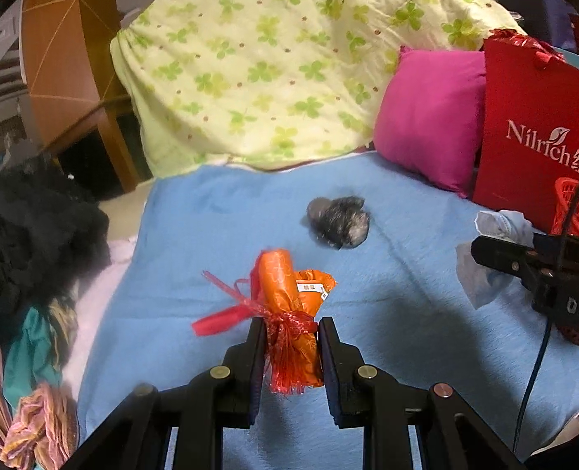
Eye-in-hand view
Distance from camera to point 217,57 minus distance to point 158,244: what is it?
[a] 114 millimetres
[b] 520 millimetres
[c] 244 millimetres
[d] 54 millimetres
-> [c] 244 millimetres
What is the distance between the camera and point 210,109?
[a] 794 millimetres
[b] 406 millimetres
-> [a] 794 millimetres
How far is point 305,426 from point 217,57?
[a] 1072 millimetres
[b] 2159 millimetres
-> [a] 1072 millimetres
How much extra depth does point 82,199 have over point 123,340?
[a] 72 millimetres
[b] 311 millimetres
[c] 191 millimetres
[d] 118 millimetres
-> [b] 311 millimetres
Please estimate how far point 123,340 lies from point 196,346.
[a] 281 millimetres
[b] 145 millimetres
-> [b] 145 millimetres
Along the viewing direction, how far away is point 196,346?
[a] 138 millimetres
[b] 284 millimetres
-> [b] 284 millimetres
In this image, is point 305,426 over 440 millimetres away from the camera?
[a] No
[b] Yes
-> [a] No
